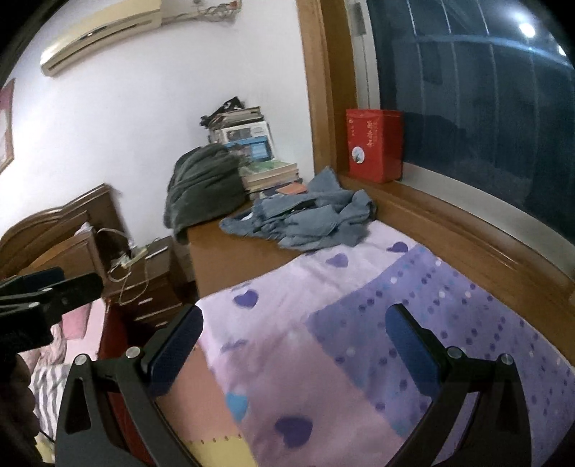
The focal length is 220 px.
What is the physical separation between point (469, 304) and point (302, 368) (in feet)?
0.922

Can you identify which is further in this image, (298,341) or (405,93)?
(405,93)

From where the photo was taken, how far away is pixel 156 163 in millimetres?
1022

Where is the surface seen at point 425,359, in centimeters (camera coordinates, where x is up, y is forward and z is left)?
(-4.6, 6.5, -5.3)

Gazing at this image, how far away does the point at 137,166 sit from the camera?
97.4 centimetres

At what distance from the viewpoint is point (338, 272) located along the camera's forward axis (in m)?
0.381

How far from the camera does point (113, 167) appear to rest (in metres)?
0.901

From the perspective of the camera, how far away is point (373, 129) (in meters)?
0.445

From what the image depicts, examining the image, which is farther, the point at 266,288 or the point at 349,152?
the point at 349,152

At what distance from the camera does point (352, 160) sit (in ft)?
1.808

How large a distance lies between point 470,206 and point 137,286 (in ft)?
4.230

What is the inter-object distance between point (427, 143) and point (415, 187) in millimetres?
124

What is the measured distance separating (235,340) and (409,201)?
1.397ft

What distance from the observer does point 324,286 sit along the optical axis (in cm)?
35.7

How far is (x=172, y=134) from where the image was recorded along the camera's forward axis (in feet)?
3.254

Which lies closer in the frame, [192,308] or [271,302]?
[192,308]

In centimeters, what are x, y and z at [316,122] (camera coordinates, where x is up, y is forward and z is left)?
(33.1, 55.5, -7.5)

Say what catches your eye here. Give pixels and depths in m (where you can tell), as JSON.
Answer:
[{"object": "heart-print mat", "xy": [359, 341], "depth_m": 0.263}, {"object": "air conditioner", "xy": [104, 32]}]
